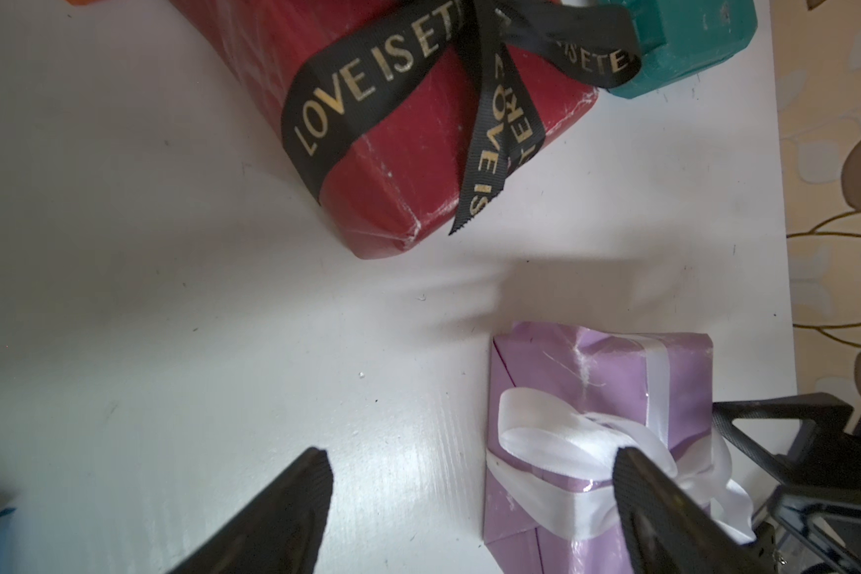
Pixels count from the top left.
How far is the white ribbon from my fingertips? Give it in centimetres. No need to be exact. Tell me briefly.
About 6 cm.
